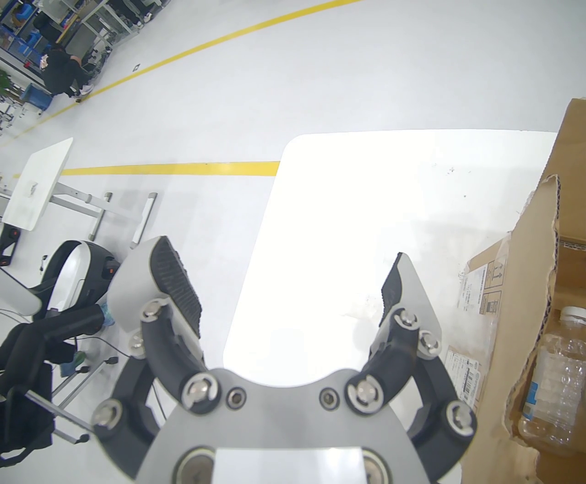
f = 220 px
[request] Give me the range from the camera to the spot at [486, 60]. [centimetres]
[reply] About 102.8cm.
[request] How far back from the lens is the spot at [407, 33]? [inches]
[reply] About 49.8in.
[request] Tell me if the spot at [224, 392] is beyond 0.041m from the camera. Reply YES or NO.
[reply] YES.
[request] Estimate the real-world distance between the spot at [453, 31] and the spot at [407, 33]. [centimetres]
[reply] About 26.3cm.
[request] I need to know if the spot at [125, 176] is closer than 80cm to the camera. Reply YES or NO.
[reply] NO.
